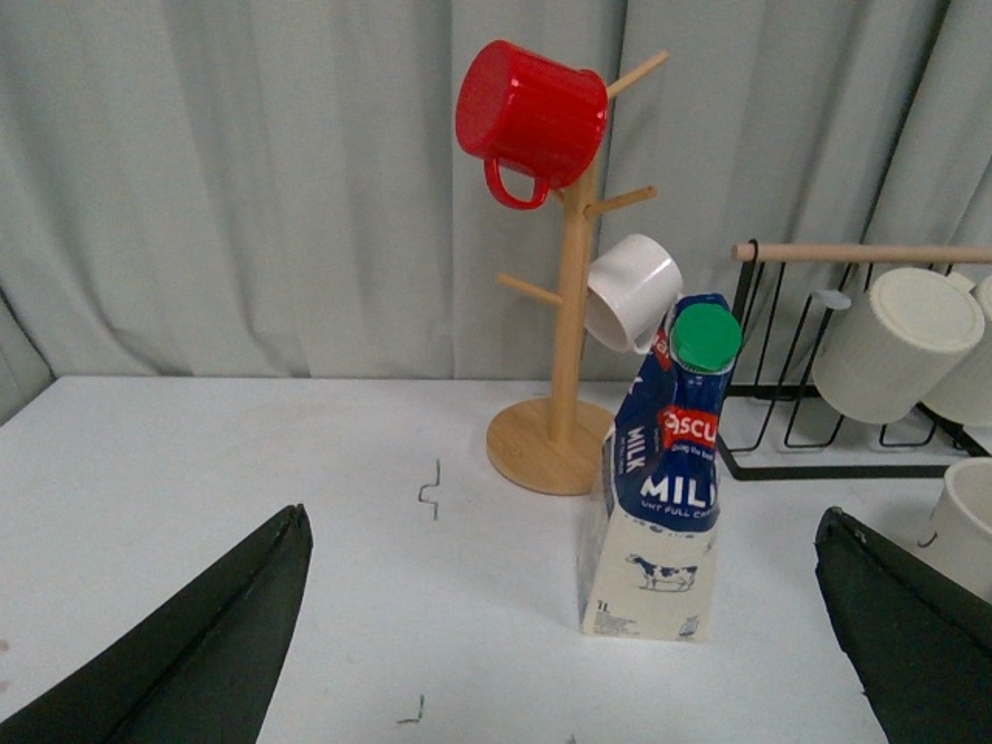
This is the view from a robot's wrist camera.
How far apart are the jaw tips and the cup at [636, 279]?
0.377 meters, roughly.
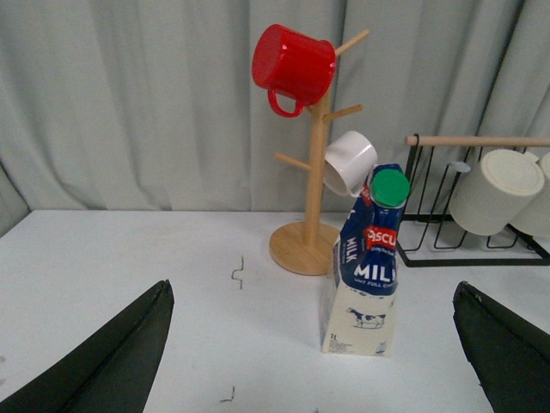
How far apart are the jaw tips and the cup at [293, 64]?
0.297 meters, roughly.
